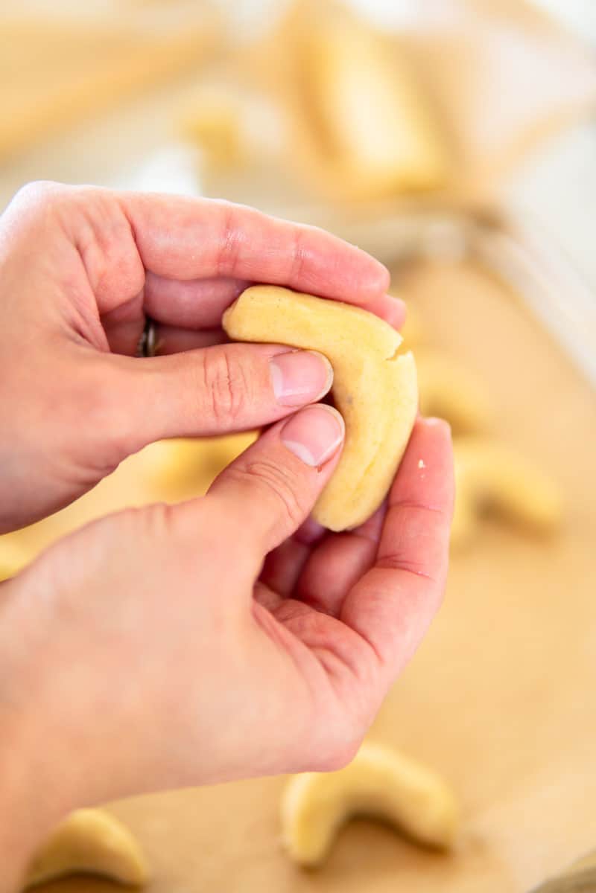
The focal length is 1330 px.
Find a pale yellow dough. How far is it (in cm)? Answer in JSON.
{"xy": [354, 388], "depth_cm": 35.9}
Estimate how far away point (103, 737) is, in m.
0.288
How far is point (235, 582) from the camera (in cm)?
29.8
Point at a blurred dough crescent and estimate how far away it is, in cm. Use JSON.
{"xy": [366, 796], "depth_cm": 38.8}
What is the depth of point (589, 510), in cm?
48.9
